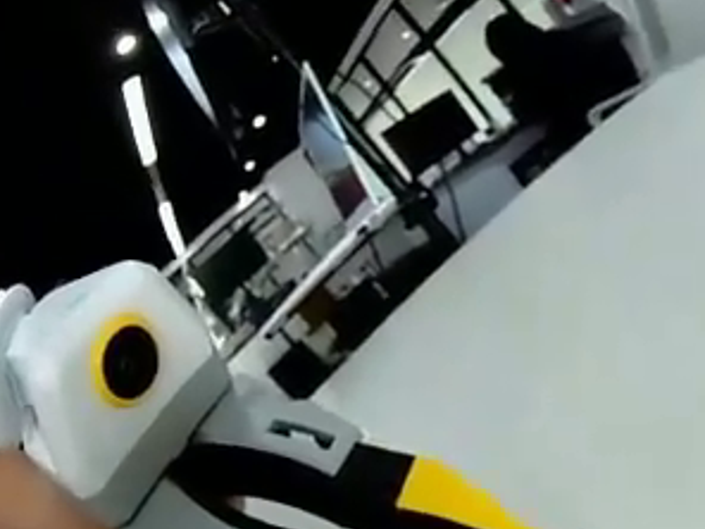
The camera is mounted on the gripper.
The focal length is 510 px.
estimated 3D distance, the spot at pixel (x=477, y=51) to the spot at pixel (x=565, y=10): 1.51 m
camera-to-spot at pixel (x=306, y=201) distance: 5.05 m
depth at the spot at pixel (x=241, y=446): 0.16 m
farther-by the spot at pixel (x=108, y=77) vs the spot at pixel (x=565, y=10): 0.44 m
